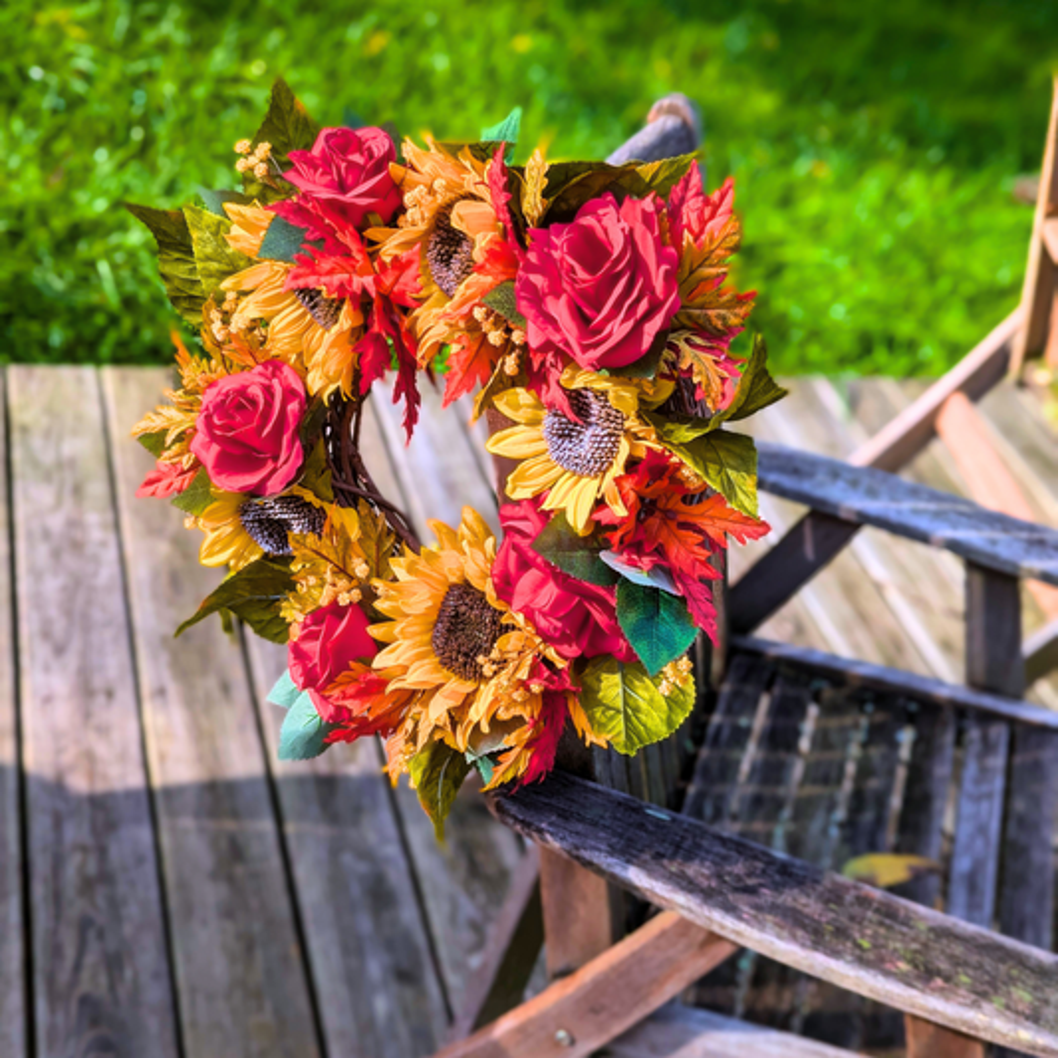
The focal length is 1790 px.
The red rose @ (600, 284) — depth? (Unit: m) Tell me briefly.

Roughly 1.2 meters.

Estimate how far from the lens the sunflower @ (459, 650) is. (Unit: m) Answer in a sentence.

I'd say 1.3 meters.

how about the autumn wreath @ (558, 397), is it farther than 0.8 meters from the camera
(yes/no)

yes

